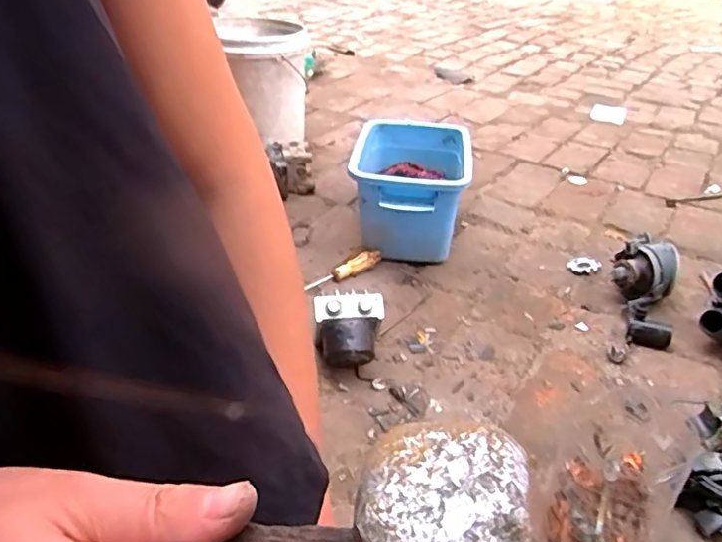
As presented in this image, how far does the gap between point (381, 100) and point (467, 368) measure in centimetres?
122.6

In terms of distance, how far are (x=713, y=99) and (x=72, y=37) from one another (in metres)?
2.285

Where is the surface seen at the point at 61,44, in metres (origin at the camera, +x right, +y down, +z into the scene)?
(-0.089, -0.068, 0.180)

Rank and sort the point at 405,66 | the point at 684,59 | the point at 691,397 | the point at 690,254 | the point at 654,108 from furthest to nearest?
the point at 684,59 → the point at 405,66 → the point at 654,108 → the point at 690,254 → the point at 691,397

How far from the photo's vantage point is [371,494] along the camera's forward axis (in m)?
0.138

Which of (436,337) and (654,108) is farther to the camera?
(654,108)

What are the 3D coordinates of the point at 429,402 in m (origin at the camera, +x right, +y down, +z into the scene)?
(0.086, 0.164, 0.717)

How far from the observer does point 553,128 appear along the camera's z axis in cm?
164.2

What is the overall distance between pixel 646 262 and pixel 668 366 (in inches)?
6.73

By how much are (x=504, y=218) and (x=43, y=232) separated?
1031mm

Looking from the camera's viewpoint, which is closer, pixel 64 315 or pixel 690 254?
pixel 64 315

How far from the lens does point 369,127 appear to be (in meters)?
1.084

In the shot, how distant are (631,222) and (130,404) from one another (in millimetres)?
1112

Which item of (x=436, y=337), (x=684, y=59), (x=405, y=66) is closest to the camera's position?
(x=436, y=337)

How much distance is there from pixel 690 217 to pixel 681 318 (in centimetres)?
39.0

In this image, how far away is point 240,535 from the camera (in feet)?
0.604

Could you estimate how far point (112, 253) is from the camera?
7.93 inches

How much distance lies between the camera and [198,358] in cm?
22.4

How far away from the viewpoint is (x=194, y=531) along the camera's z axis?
17.9cm

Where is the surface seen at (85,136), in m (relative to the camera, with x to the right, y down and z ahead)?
(-0.086, -0.042, 0.188)

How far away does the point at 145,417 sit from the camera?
0.726 ft

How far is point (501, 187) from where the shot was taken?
50.05 inches

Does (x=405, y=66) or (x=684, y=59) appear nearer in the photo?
(x=405, y=66)
